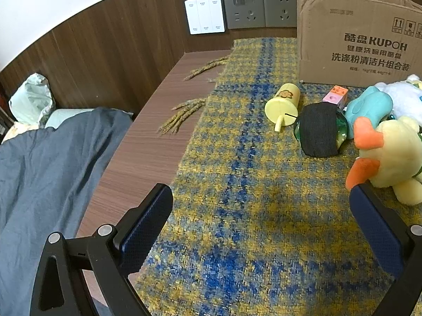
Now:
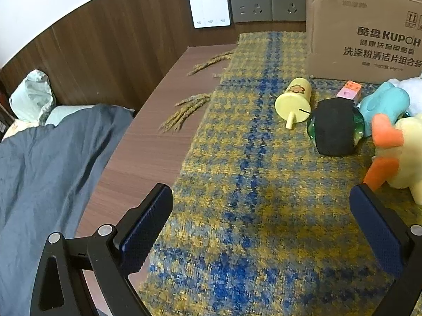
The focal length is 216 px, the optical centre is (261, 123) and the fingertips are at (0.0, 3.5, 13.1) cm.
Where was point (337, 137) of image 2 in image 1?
[322, 139]
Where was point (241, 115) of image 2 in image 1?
[234, 119]
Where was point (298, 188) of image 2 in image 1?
[285, 186]
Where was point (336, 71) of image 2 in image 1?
[326, 76]
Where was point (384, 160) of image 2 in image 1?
[366, 161]
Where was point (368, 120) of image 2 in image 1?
[351, 122]
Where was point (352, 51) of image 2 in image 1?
[340, 56]
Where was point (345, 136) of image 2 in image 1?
[329, 138]
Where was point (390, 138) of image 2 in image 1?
[371, 140]
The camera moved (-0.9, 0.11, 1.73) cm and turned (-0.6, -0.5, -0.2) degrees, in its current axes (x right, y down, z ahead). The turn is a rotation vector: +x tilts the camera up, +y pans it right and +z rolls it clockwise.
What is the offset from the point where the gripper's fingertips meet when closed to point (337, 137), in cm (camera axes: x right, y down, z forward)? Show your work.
Match in image 1: (322, 139)
Lens distortion: too large to triangulate
Depth ≈ 19.0 cm
Right of the camera ≈ 7.0 cm
Down from the camera ≈ 1.3 cm
From the fingertips = (right, down, depth) - fingertips = (7.0, 1.3, 19.0) - (0.0, 3.5, 13.1) = (7.0, -2.2, 5.9) cm
Between the fingers? no
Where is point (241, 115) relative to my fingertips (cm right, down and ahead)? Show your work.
Match in image 1: (234, 119)
Lens distortion: small
Without the rotation = (234, 119) rotated by (0.6, 0.5, 0.2) degrees = (236, 117)
Parallax in x = 236 - 241 = -5 px, too small to triangulate
Depth ≈ 27.6 cm
Right of the camera = (x - centre x) · depth / focal length = (241 - 261) · 27.6 / 216 = -2.6 cm
Down from the camera = (y - centre y) · depth / focal length = (115 - 123) · 27.6 / 216 = -1.0 cm
From the fingertips = (right, down, depth) - fingertips = (-2.6, -1.0, 27.6) - (0.0, 3.5, 13.1) = (-2.6, -4.5, 14.5) cm
Between the fingers? no
